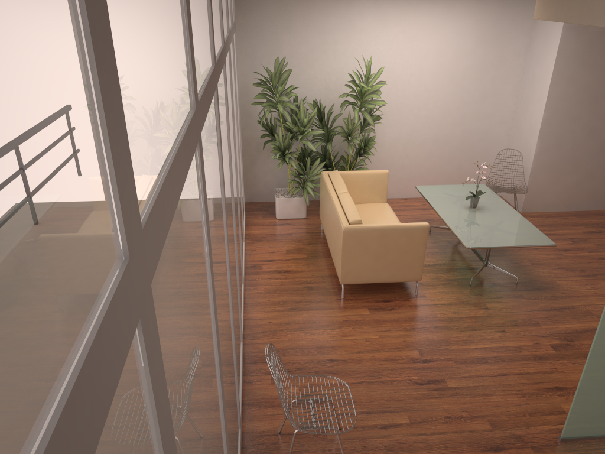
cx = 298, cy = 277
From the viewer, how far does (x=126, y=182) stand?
0.72 m

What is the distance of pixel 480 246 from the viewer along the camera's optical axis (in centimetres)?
521

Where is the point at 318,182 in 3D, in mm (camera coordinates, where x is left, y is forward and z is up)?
(-300, 7772, 1420)

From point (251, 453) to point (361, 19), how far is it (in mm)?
5653

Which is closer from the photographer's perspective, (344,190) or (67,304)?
(67,304)

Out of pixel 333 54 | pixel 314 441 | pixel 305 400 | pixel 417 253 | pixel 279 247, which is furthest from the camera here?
pixel 333 54

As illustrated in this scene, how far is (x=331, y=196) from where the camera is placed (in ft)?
19.0

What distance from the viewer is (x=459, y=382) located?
4268mm

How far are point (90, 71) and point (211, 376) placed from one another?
1383mm

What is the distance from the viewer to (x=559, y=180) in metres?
7.30

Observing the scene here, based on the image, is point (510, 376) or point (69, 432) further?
point (510, 376)

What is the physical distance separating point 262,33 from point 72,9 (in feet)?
22.4

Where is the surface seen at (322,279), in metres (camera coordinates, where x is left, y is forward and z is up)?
(-0.27, 5.76, -0.02)

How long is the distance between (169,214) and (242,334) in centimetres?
364

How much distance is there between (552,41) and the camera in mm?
6548

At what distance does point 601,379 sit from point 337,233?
276 cm

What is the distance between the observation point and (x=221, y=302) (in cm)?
242

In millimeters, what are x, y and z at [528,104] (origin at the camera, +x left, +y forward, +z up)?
(-3166, 7181, 2386)

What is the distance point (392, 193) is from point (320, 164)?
1.57 meters

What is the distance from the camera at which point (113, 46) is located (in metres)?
0.68

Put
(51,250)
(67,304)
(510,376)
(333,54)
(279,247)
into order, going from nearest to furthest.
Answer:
(51,250) < (67,304) < (510,376) < (279,247) < (333,54)

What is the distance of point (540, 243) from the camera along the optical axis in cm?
528
